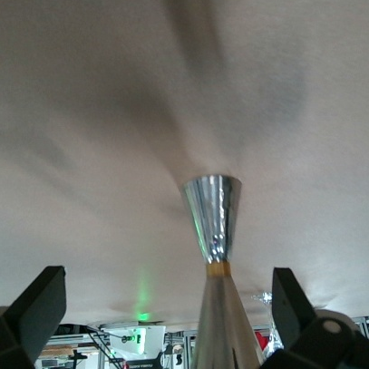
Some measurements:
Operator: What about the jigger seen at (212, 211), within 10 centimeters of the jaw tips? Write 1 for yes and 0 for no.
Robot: 1
